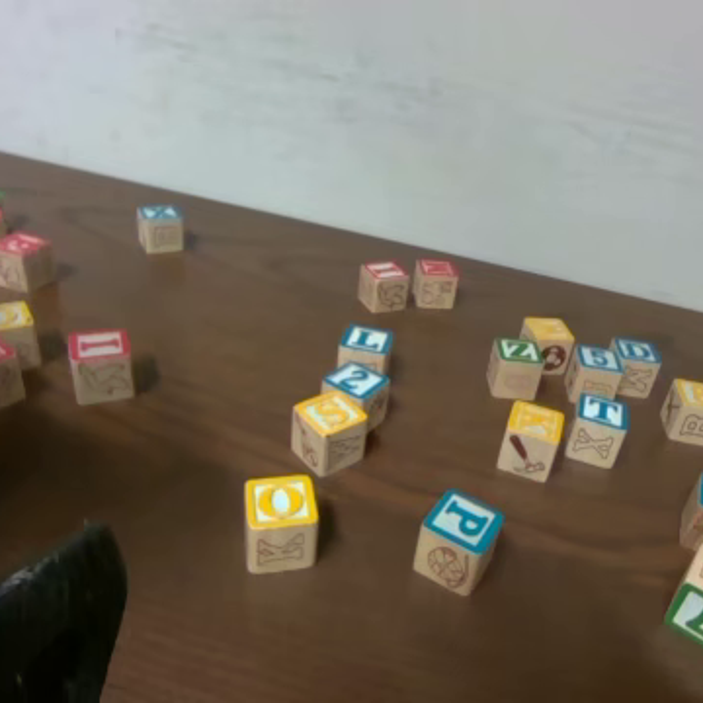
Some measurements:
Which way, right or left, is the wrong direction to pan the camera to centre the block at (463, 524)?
left
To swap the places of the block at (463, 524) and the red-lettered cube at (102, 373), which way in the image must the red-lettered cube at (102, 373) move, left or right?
right
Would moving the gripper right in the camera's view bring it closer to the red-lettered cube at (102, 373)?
no
